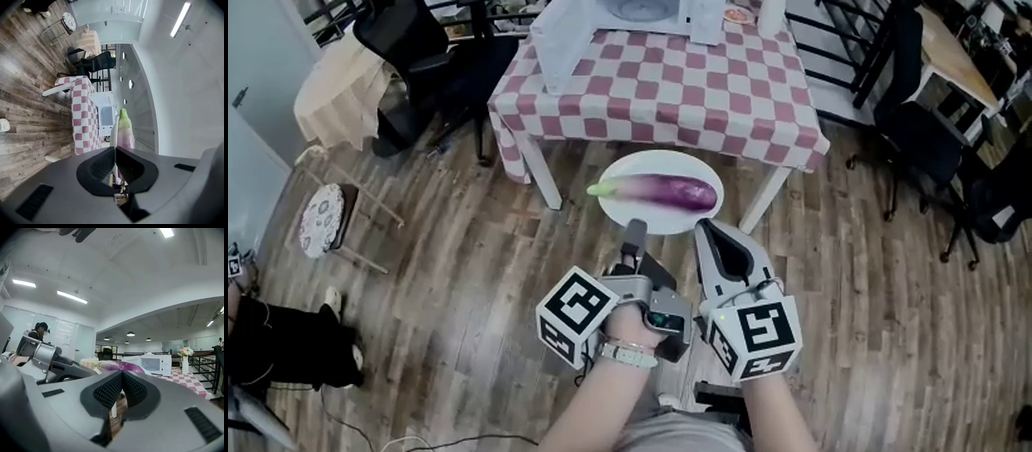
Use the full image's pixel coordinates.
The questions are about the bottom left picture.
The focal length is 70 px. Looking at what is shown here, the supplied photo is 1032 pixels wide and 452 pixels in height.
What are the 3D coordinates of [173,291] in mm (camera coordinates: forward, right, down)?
(1009, 1523, -1292)

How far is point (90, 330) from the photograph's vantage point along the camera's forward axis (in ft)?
12.00

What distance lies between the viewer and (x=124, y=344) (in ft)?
23.33

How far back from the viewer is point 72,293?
257.1 cm

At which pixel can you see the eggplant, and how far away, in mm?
[119,366], 144 mm

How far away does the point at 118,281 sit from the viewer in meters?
2.10

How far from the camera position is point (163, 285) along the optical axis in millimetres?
1210

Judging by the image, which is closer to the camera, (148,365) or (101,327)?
(148,365)

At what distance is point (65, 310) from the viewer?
289.2cm

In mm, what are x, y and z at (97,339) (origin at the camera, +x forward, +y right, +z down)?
(5980, -1315, -57)

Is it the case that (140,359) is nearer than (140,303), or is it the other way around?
(140,359)

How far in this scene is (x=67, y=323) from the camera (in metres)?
2.96

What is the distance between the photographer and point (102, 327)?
11.293 ft

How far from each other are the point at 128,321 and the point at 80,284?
2617mm

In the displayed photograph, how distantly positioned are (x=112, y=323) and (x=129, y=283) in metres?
1.83

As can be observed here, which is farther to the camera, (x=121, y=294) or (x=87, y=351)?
(x=87, y=351)

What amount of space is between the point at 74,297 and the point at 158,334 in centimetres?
607.7

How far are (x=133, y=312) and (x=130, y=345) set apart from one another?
17.248 feet
